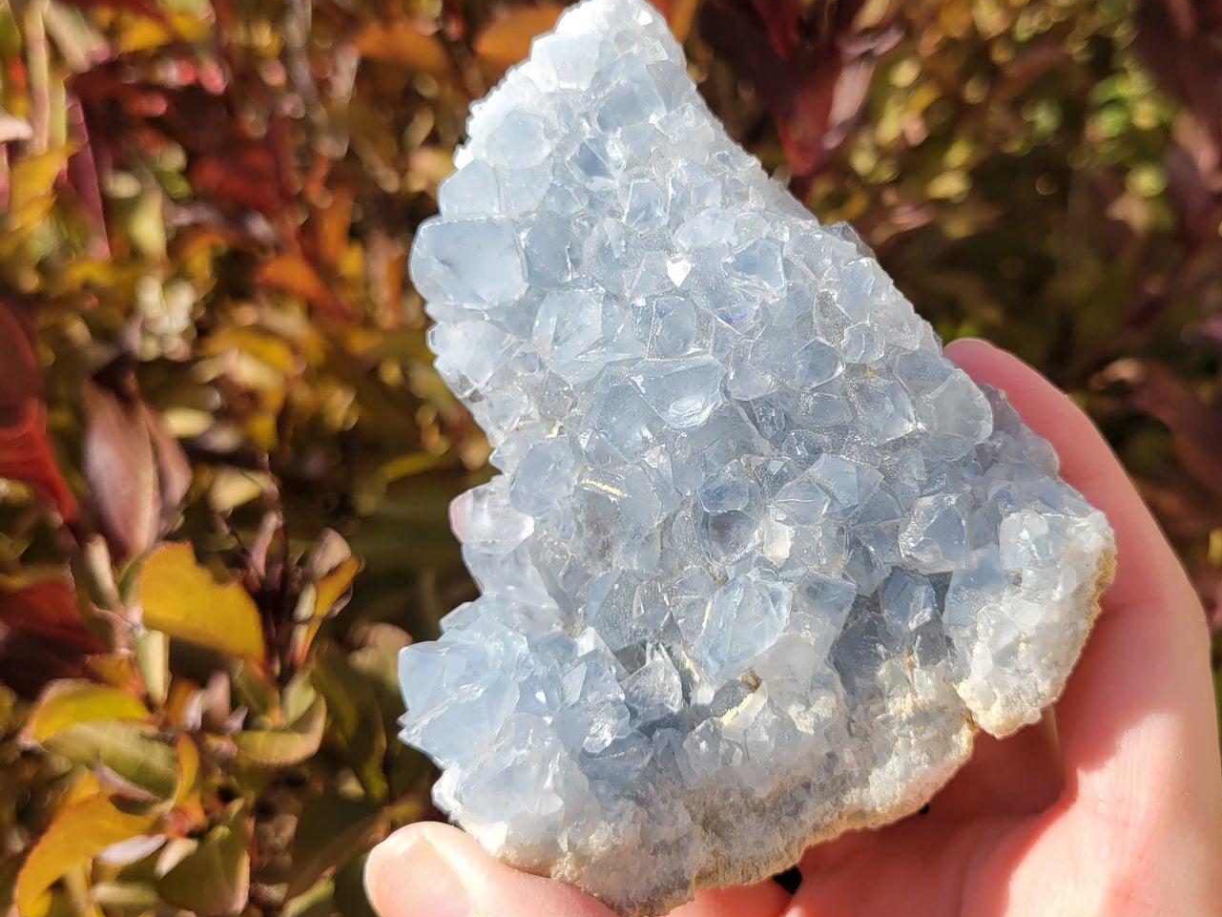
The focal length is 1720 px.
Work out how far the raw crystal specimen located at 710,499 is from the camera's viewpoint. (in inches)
Roughly 8 inches.
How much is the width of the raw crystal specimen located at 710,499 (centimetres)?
Looks like 7 centimetres.
